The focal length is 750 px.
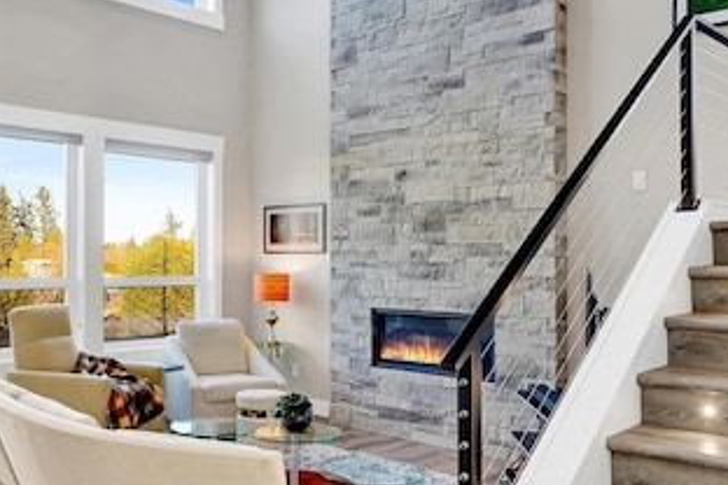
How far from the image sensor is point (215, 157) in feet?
22.4

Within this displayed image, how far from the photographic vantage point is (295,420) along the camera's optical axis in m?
3.76

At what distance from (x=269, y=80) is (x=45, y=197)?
2.46 metres

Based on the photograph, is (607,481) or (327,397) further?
(327,397)

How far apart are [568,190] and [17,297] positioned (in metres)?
4.40

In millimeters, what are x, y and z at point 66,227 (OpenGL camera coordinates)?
(-2430, 127, -5798)

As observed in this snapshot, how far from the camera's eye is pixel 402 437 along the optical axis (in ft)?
19.3

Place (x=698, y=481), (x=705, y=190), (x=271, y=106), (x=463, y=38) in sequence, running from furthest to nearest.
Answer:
(x=271, y=106) > (x=463, y=38) > (x=705, y=190) > (x=698, y=481)

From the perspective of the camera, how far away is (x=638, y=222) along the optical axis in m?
5.09

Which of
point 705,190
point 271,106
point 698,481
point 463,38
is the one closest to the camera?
point 698,481

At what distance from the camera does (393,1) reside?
20.0ft

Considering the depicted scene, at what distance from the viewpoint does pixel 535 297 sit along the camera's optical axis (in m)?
5.27

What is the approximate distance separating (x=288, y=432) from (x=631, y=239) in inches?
105

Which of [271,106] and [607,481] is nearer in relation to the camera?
[607,481]

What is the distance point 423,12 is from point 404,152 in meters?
1.06

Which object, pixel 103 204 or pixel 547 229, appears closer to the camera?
pixel 547 229

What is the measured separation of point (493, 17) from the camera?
18.2 feet

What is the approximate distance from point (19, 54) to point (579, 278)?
4.34 m

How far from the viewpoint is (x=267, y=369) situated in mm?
5879

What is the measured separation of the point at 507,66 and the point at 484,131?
1.52 feet

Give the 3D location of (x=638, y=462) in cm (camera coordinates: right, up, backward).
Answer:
(85, -70, -253)

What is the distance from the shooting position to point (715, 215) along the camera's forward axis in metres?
3.50

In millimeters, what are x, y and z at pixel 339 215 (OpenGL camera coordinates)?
(-235, 221, -6366)
